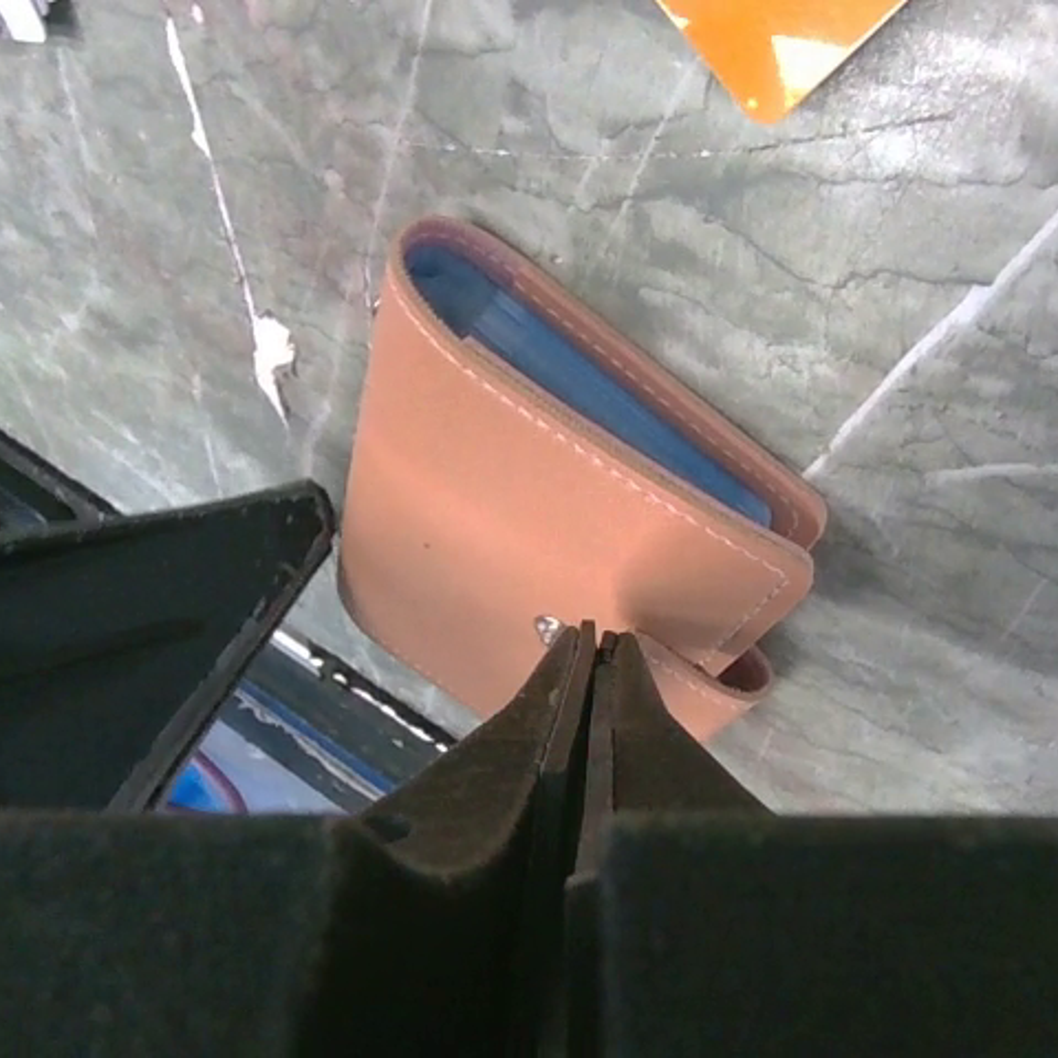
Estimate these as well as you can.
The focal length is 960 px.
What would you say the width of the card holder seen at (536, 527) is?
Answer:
roughly 7.9 cm
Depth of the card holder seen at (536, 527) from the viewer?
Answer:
roughly 14.2 cm
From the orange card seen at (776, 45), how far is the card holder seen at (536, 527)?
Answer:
roughly 7.4 cm
